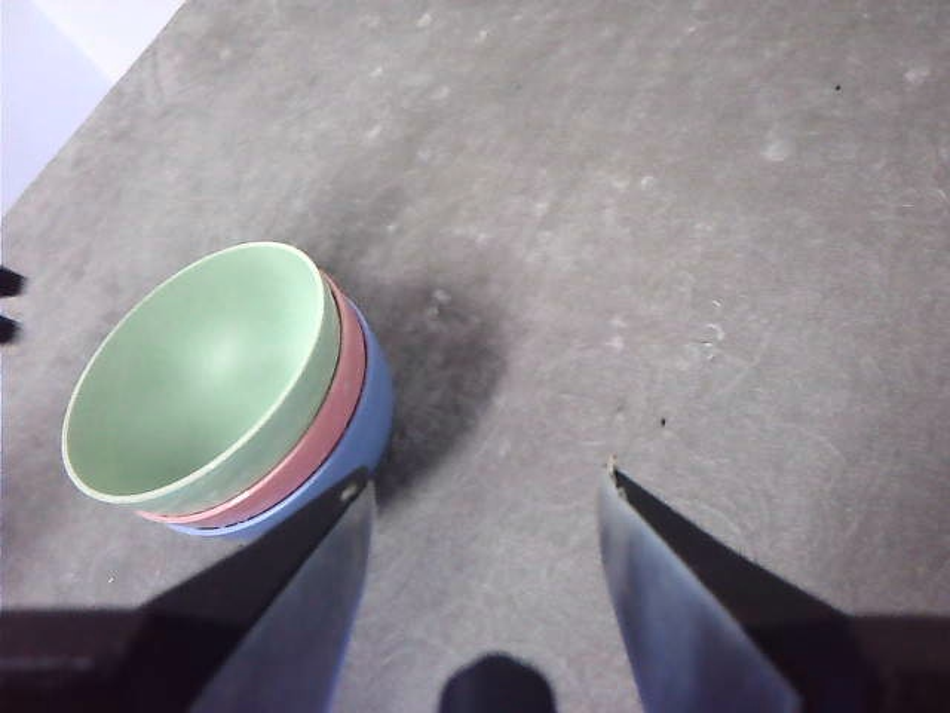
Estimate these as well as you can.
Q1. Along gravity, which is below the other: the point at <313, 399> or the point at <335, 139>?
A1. the point at <335, 139>

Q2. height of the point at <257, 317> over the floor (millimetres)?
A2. 69 mm

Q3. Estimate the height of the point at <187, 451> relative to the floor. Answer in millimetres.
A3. 54 mm

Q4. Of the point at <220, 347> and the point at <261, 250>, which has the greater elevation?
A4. the point at <261, 250>

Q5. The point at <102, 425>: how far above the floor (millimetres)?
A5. 99 mm

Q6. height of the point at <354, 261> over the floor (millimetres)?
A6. 0 mm

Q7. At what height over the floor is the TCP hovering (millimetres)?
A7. 201 mm

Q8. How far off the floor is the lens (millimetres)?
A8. 320 mm

